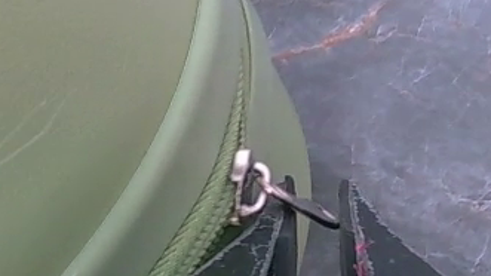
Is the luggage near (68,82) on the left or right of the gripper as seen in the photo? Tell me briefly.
The luggage near (68,82)? left.

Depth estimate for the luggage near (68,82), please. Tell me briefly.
The camera is 97 mm from the luggage near (68,82).

